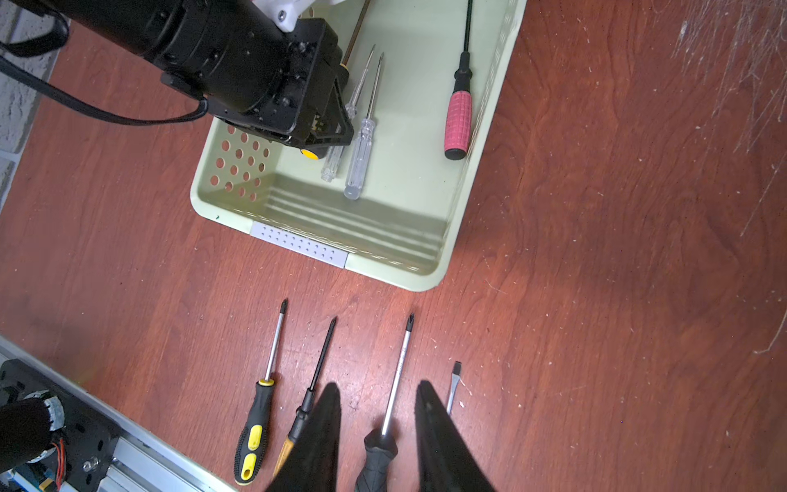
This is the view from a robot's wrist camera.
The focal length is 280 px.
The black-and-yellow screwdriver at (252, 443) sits 0.237m from the gripper's fingertips.
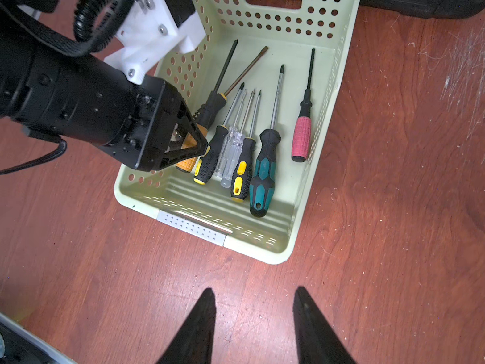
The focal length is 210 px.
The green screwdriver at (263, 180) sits 0.176m from the gripper's fingertips.
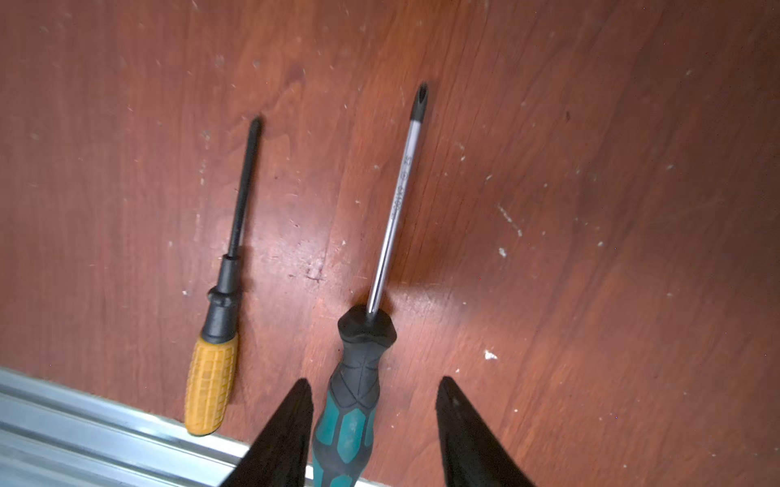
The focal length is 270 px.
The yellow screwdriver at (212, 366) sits 0.102m from the gripper's fingertips.
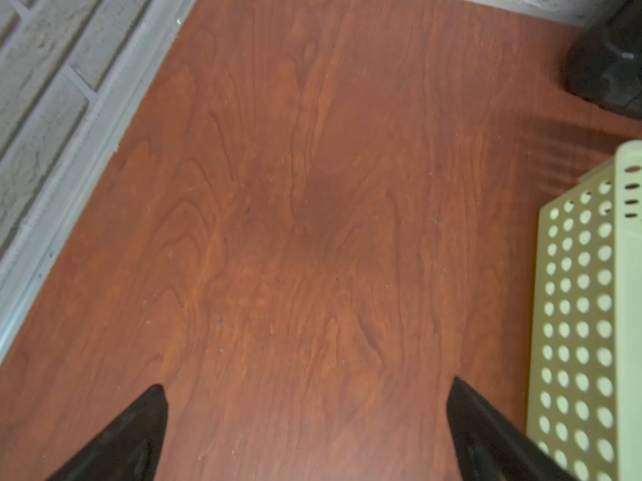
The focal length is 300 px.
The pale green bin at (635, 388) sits 0.289m from the gripper's fingertips.
